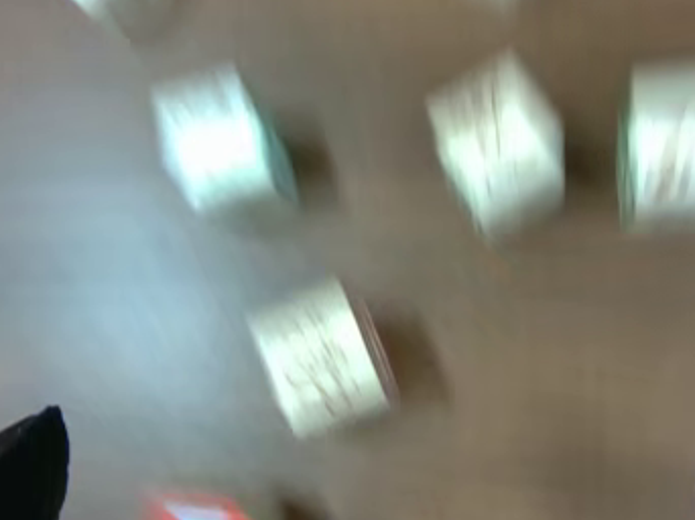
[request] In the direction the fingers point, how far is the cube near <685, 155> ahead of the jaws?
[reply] 11.1 cm
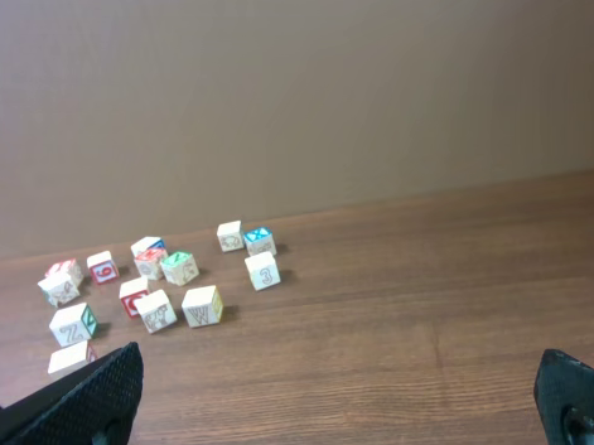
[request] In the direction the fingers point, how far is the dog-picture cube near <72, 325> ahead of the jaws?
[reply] 26.3 cm
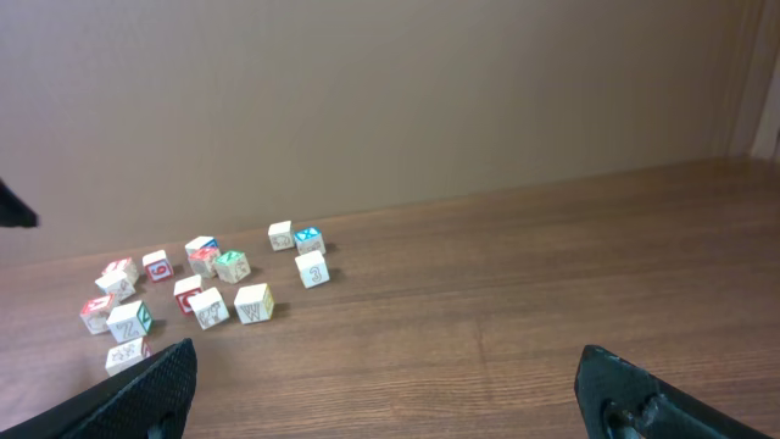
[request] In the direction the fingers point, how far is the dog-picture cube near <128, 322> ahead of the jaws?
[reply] 26.3 cm
